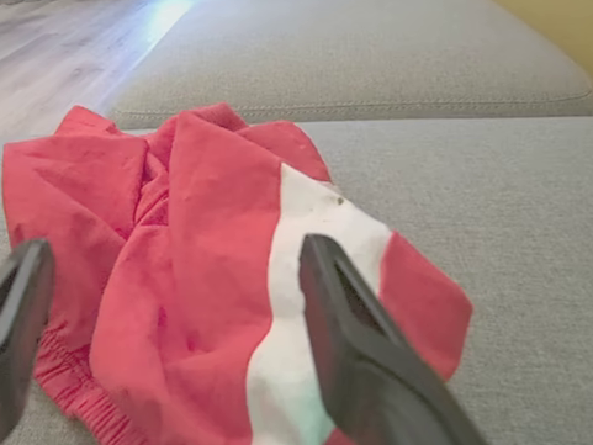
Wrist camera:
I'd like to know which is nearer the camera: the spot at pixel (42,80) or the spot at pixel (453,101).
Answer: spot at pixel (453,101)
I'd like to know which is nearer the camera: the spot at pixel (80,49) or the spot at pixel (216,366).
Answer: spot at pixel (216,366)
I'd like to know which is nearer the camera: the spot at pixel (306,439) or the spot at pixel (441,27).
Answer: spot at pixel (306,439)
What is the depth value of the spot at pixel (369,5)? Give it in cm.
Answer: 95.0
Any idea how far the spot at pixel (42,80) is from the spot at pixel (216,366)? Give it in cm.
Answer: 210.7
